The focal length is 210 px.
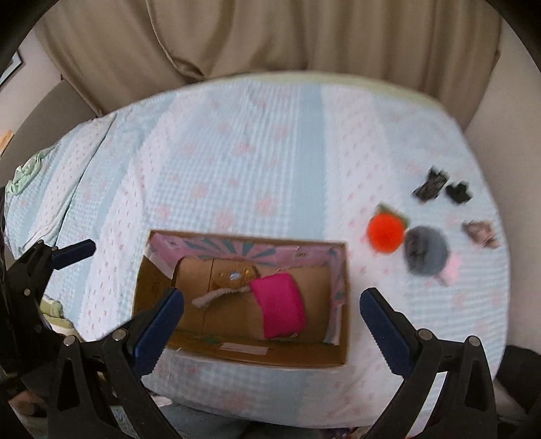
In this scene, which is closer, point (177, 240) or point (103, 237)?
point (177, 240)

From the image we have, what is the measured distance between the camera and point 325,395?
0.257 metres

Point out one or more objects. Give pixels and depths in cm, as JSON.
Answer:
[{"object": "bed", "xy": [271, 142], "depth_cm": 47.5}]

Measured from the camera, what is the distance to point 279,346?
275mm

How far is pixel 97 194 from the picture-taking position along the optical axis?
50.3cm

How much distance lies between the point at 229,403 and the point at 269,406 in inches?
2.80

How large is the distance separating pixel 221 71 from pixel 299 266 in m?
0.816

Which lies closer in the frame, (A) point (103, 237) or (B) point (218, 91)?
(A) point (103, 237)

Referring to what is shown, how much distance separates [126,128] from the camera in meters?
0.625

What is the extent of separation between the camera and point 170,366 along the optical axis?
0.981 feet

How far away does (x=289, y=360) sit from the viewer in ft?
0.728

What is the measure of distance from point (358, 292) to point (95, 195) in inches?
31.24

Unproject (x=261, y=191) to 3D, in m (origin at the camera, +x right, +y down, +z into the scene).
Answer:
(-0.017, -0.077, 0.425)

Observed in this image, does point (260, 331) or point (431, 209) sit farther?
point (431, 209)

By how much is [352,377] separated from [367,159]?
45.2cm

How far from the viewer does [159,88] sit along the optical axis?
70.6 centimetres

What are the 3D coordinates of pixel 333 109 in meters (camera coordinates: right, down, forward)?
(0.183, -0.343, 0.503)

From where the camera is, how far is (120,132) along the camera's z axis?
62.4 cm
